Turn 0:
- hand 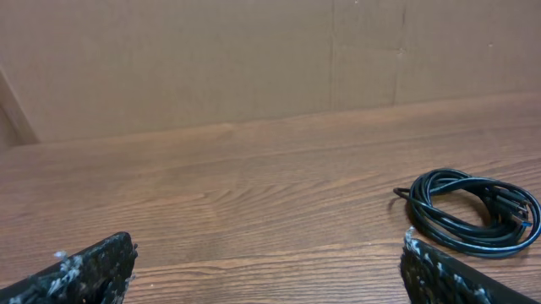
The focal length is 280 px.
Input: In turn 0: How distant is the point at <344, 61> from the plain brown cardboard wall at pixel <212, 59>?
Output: About 27.4 cm
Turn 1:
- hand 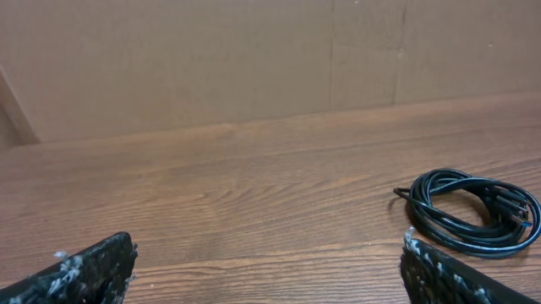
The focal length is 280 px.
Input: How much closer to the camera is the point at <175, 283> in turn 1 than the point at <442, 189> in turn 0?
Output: 5.4 cm
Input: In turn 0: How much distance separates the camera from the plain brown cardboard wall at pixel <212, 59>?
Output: About 55.8 cm
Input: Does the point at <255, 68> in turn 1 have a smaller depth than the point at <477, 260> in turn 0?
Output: No
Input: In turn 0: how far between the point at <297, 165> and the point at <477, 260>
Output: About 25.3 cm
